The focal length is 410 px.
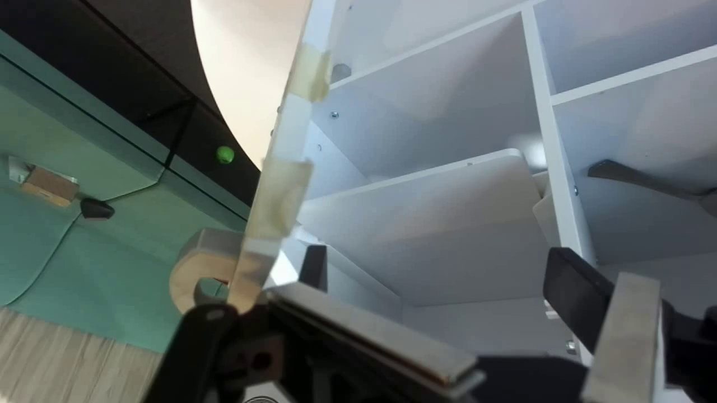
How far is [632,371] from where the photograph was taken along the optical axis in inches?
3.29

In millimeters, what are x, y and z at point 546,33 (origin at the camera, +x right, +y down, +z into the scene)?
(157, -144, 348)

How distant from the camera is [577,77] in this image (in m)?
0.38

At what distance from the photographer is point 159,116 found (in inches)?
64.83

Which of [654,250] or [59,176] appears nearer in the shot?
[654,250]

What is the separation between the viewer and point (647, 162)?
30.7 cm

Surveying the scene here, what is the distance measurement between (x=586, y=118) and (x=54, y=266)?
1.86m

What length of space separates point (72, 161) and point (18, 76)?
0.986 feet

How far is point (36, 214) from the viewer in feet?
4.86

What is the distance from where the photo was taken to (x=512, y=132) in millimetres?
439

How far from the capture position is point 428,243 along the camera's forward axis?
1.290 ft

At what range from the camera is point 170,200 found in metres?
1.47

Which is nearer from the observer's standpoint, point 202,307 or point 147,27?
point 202,307

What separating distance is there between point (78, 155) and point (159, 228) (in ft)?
1.50

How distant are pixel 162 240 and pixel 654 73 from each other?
183.4cm

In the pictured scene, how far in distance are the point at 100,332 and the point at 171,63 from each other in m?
1.17

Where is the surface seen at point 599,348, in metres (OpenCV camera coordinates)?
(0.053, 0.032, 0.091)

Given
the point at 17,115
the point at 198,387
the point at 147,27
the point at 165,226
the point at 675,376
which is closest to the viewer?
the point at 198,387

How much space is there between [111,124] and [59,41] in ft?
1.39

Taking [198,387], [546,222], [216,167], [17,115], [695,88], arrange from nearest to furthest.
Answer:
[198,387], [695,88], [546,222], [17,115], [216,167]

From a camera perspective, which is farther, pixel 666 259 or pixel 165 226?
pixel 165 226

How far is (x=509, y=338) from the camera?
47.5 cm

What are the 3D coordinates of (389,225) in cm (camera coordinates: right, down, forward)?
(2.6, 2.0, 37.3)
